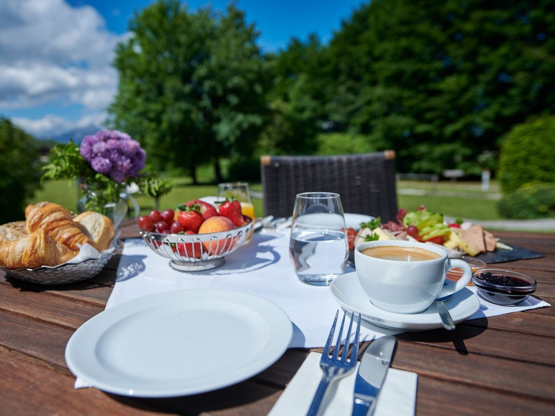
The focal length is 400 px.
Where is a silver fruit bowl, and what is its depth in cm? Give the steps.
Position in the image: (197, 247)
Edge pixels: (153, 251), (245, 241)
Span in pixels = √((245 - 153)² + (251 - 241)²) = 93 px
Physical span ≈ 13.0 cm
Depth = focal length · physical span / span in pixels = 400 · 13.0 / 93 = 55.9 cm
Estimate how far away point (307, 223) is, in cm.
53.5
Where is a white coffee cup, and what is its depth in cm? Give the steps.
Position in the image: (406, 277)
Edge pixels: (357, 274), (469, 280)
Span in pixels = √((469 - 357)² + (280 - 274)²) = 112 px
Physical span ≈ 11.1 cm
Depth = focal length · physical span / span in pixels = 400 · 11.1 / 112 = 39.6 cm
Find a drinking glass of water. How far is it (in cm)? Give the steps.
Position in the image: (318, 237)
Edge pixels: (318, 192), (319, 285)
Span in pixels = √((319 - 318)² + (285 - 192)²) = 93 px
Physical span ≈ 12.5 cm
Depth = focal length · physical span / span in pixels = 400 · 12.5 / 93 = 53.8 cm
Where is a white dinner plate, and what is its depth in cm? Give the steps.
Position in the image: (178, 342)
Edge pixels: (65, 357), (292, 327)
Span in pixels = √((292 - 65)² + (357 - 327)²) = 229 px
Physical span ≈ 20.7 cm
Depth = focal length · physical span / span in pixels = 400 · 20.7 / 229 = 36.2 cm
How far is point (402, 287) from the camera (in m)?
0.383
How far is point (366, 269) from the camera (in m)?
0.401
